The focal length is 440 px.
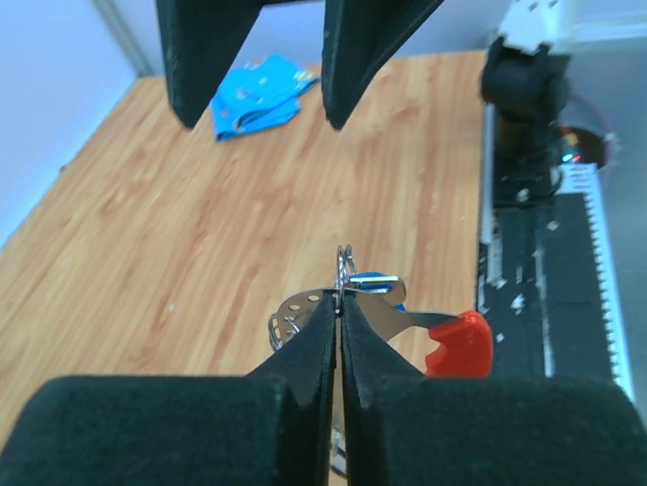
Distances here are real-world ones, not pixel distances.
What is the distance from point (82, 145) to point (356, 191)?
581mm

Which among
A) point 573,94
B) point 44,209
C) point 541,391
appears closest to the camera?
point 541,391

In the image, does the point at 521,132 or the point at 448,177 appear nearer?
the point at 521,132

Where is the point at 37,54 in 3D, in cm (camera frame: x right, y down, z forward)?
(-48.9, -32.3, 76.2)

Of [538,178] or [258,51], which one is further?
[258,51]

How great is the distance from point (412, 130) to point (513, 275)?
0.278 m

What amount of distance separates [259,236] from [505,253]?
0.303 metres

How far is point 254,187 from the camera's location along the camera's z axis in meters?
0.637

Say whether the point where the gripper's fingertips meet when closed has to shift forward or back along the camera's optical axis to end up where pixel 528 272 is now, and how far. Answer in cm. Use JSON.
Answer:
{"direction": "forward", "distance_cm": 30.1}

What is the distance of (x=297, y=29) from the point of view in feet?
2.662

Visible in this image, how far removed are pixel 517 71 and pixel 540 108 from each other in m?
0.049

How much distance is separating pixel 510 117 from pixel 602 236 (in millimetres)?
166

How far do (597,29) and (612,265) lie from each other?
45.8 centimetres

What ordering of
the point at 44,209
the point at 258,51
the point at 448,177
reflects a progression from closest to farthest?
the point at 448,177
the point at 44,209
the point at 258,51

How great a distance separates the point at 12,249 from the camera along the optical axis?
68.4 cm

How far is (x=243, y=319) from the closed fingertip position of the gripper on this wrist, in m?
0.372

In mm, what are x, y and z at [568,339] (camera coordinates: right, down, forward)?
(230, 91, 397)

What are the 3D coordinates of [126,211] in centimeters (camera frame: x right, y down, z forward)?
(-30.0, -4.8, 67.6)

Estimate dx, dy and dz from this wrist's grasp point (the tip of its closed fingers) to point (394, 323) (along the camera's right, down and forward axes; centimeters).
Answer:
(2.1, 1.0, 1.1)

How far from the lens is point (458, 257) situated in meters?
0.483

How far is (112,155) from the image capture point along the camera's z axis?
781 mm

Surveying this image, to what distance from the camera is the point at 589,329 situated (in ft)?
1.304

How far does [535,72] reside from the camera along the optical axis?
0.431 metres

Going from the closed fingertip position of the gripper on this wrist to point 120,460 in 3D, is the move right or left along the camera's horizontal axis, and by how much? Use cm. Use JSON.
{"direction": "left", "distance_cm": 1.9}

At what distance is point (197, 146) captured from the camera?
737 mm

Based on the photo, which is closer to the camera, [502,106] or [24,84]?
[502,106]

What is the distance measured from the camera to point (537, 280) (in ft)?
1.449
